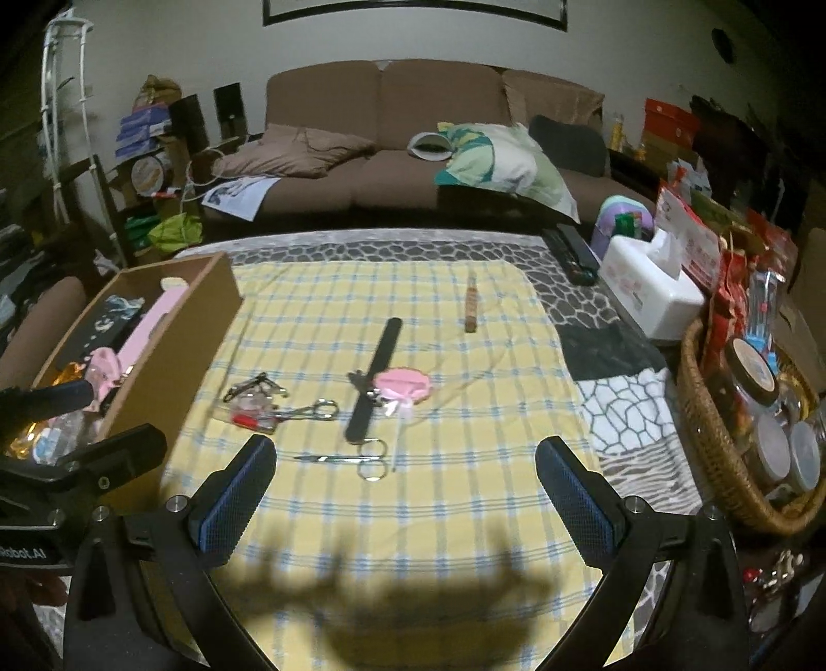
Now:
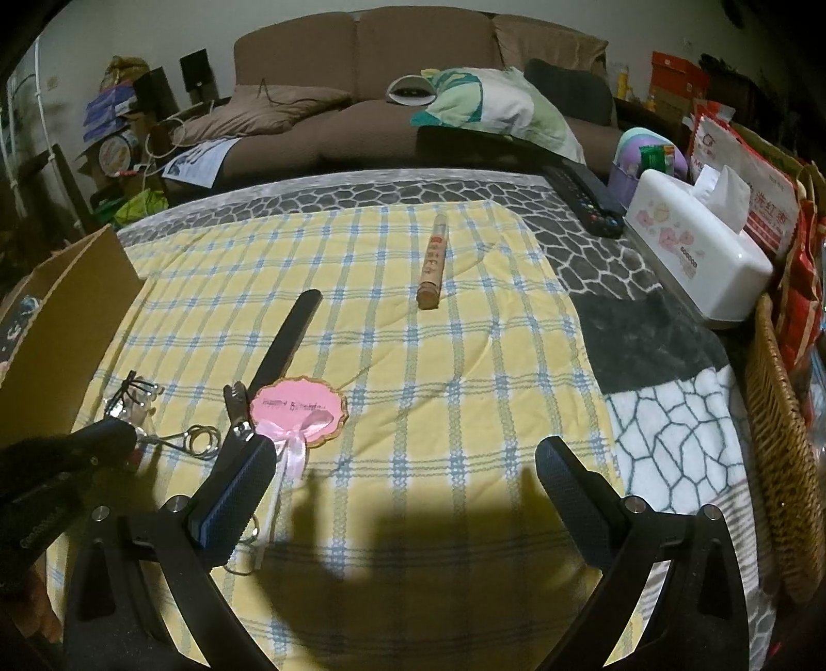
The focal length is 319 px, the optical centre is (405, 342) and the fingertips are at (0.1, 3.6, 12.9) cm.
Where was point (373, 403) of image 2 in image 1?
[446, 381]
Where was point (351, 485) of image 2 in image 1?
[440, 422]
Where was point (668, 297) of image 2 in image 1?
[623, 325]
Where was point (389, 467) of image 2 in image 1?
[460, 412]
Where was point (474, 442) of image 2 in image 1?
[503, 399]
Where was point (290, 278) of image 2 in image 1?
[377, 309]
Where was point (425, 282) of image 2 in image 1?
[469, 316]
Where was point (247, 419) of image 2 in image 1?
[373, 389]
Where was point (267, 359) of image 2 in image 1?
[376, 358]
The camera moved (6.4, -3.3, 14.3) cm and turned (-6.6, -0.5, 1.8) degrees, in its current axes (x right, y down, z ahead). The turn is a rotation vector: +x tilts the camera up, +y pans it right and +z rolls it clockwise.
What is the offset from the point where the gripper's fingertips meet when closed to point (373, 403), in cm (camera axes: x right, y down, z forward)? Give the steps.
Same point in image 1: (446, 381)
Lens distortion: small
Without the rotation = (446, 381) rotated by (6.6, 0.5, -1.8) degrees = (449, 343)
Parallax in x = 449 - 373 = 76 px
Pixels from centre = 449 - 405 = 44 px
Depth = (focal length · move right - pixels from centre · move ahead) / parallax = (319 · 6.4 - 44 · 14.3) / 76 = (2041.6 - 629.2) / 76 = 1412.4 / 76 = 18.6 cm
Right of the camera = (x - centre x) · depth / focal length = (373 - 405) · 18.6 / 319 = -1.9 cm
Down from the camera = (y - centre y) · depth / focal length = (403 - 342) · 18.6 / 319 = 3.6 cm
From the fingertips = (right, down, depth) - fingertips = (-1.9, 3.6, 18.6) - (0.1, 3.6, 12.9) = (-2.0, 0.0, 5.7) cm
Between the fingers? no
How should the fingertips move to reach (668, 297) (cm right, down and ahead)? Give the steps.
Same point in image 1: (623, 325)
Lens distortion: too large to triangulate
Depth by eye ≈ 21.7 cm
Right of the camera ≈ 24.3 cm
Down from the camera ≈ -4.2 cm
From the fingertips = (right, down, depth) - fingertips = (24.3, -4.2, 21.7) - (0.1, 3.6, 12.9) = (24.2, -7.8, 8.8) cm
Between the fingers? no
